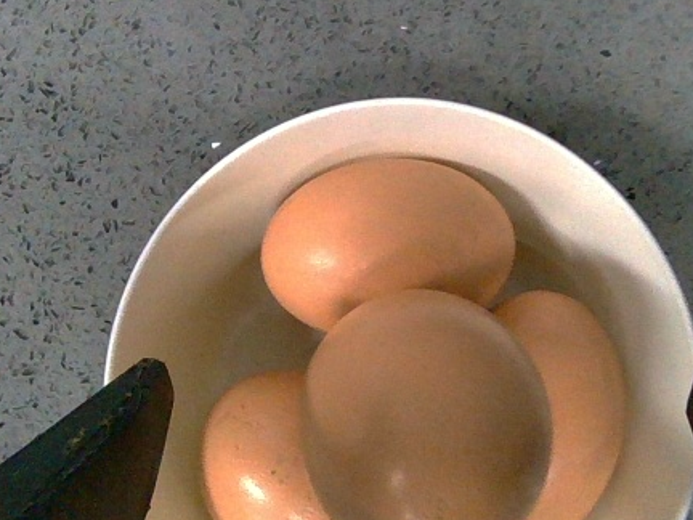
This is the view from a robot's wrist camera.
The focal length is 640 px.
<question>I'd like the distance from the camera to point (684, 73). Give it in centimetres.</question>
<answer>about 17.6 centimetres</answer>
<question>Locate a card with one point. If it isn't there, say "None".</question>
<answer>None</answer>
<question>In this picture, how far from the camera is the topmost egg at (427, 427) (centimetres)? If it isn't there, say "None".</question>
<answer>about 9.5 centimetres</answer>
